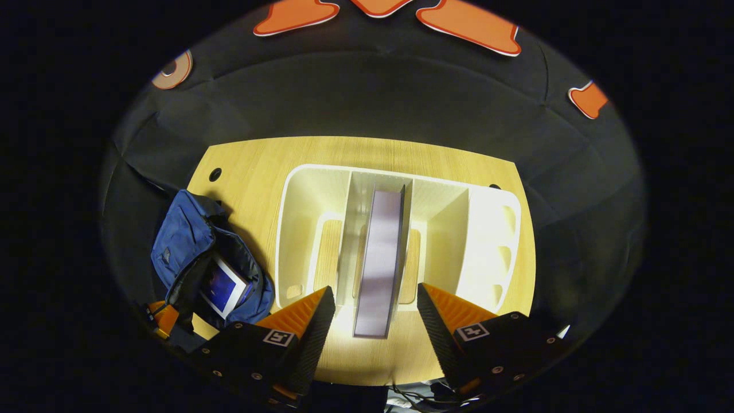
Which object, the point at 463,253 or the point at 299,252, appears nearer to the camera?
the point at 463,253

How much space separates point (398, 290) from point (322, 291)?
62 mm

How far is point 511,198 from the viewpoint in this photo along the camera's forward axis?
224 millimetres

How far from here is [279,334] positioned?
0.07 m

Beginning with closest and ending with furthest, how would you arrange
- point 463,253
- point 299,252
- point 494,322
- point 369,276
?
1. point 494,322
2. point 369,276
3. point 463,253
4. point 299,252

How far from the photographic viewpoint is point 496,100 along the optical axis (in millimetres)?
224

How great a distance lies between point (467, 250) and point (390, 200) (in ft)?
0.48

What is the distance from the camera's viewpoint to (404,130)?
41.6 cm

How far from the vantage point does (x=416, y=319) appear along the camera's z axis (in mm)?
318

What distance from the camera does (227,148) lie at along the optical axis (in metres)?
0.46

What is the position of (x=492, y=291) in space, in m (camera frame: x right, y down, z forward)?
(0.192, 0.140, 0.212)

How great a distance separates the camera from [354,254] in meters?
0.36

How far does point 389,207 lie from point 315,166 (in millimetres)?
124

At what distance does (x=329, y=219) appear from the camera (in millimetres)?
384

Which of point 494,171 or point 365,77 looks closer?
point 365,77

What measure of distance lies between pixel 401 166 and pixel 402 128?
0.11 m

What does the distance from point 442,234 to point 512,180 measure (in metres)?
0.41

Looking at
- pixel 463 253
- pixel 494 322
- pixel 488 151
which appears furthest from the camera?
pixel 488 151

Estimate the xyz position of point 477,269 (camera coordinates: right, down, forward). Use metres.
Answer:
(0.156, 0.094, 0.218)

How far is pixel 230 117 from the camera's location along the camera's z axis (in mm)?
313

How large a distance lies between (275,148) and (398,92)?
382 millimetres

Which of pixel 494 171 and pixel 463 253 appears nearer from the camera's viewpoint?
pixel 463 253

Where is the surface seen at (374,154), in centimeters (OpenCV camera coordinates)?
(1.5, -16.8, 46.2)
